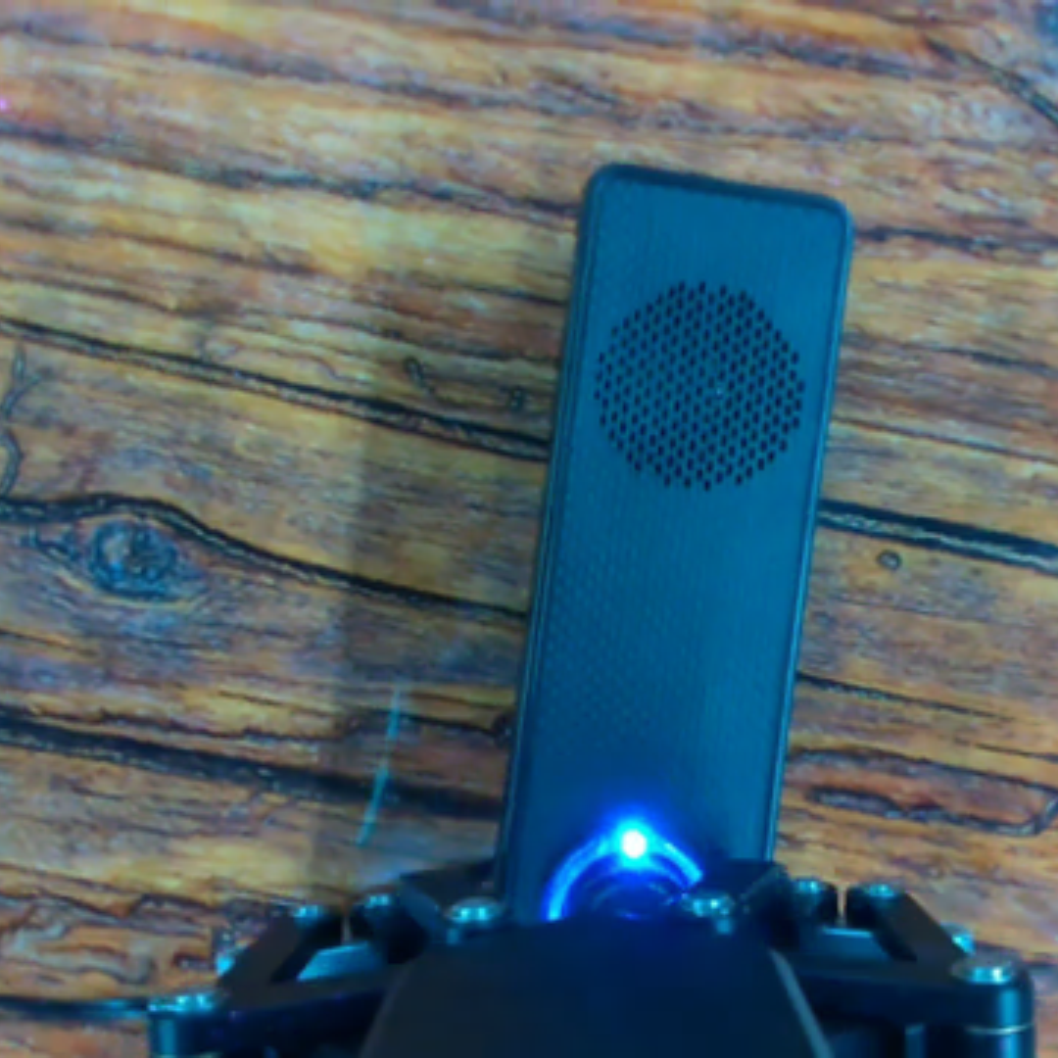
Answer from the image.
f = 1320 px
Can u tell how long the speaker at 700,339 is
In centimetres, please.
The estimated length of the speaker at 700,339 is 14 cm.
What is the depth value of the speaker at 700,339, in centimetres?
From the lens, the speaker at 700,339 is about 28 cm away.
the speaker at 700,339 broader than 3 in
No.
